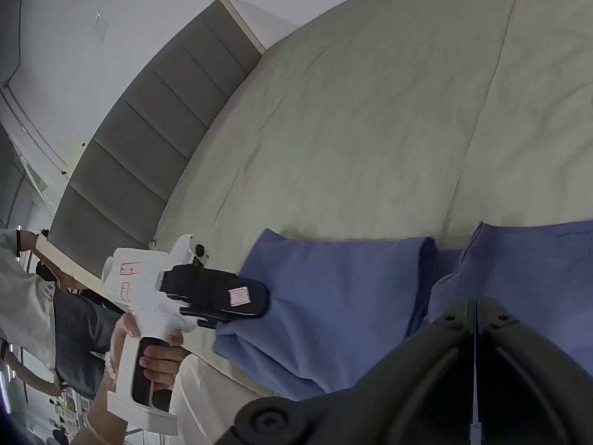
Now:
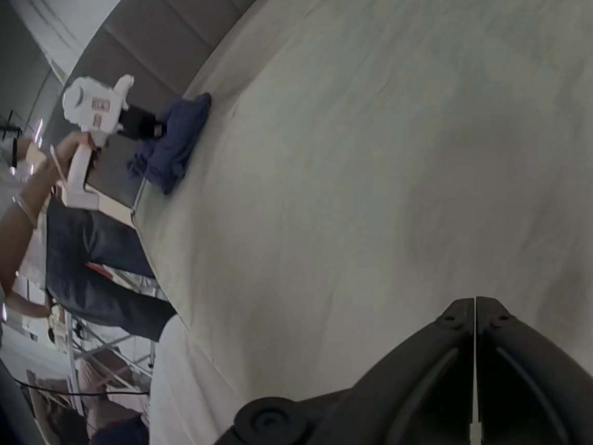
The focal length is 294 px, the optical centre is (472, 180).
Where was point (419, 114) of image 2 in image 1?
[329, 183]
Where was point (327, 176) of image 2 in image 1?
[286, 228]
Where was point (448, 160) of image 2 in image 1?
[343, 203]
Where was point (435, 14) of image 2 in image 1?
[338, 120]
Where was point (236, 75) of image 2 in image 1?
[216, 180]
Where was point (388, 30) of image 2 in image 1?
[312, 135]
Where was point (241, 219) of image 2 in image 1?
[237, 269]
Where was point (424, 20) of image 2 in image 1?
[331, 125]
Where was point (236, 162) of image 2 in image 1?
[228, 237]
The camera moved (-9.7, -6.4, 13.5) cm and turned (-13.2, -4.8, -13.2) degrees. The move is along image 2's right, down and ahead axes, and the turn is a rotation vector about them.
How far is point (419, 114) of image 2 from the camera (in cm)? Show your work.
In image 1: (329, 183)
Lens distortion: too large to triangulate
Estimated depth: about 19.8 cm
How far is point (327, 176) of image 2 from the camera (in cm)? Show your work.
In image 1: (286, 228)
Lens distortion: too large to triangulate
Estimated depth: about 19.9 cm
